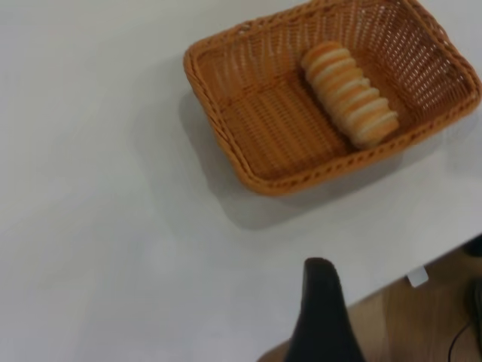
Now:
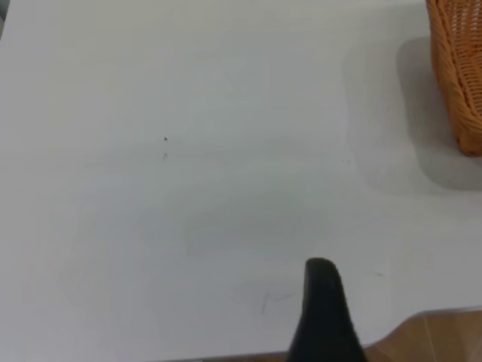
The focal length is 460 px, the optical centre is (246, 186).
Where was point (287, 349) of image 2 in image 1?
on the gripper
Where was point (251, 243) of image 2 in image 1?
[92, 350]
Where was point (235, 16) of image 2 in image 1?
[13, 89]
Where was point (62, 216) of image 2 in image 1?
out of view
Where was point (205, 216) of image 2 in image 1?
[34, 336]
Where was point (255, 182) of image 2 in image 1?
[81, 279]
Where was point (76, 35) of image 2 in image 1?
out of view
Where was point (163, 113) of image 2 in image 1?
out of view
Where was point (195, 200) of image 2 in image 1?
[17, 323]
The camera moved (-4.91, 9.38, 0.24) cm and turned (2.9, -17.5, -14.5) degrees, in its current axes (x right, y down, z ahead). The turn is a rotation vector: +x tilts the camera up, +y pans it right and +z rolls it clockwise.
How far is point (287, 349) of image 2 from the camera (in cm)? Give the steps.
In image 1: it moves with the camera, so can't triangulate
Depth ~ 8.5 cm
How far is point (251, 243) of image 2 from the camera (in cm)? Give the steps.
In image 1: (92, 350)
Lens distortion: small
Corrected for the turn = (92, 350) rotated by (-2.9, 17.5, 14.5) degrees = (199, 340)
Disparity in y = 340 - 243 = 97 px
Pixels from centre = 340 - 186 = 154 px
Depth = (focal length * move down - pixels from centre * move ahead) / disparity = (460 * 9.38 - 154 * 0.24) / 97 = (4314.8 - 36.96) / 97 = 4277.84 / 97 = 44.1 cm
